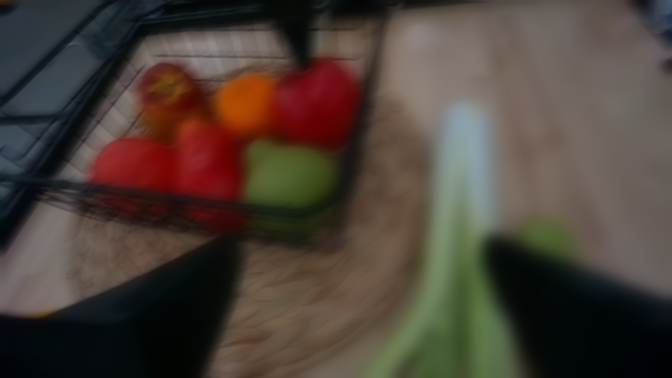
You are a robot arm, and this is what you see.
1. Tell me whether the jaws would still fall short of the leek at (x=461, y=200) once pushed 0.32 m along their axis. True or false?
false
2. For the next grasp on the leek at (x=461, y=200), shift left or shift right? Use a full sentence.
The side of the gripper that the leek at (x=461, y=200) is on is the right.
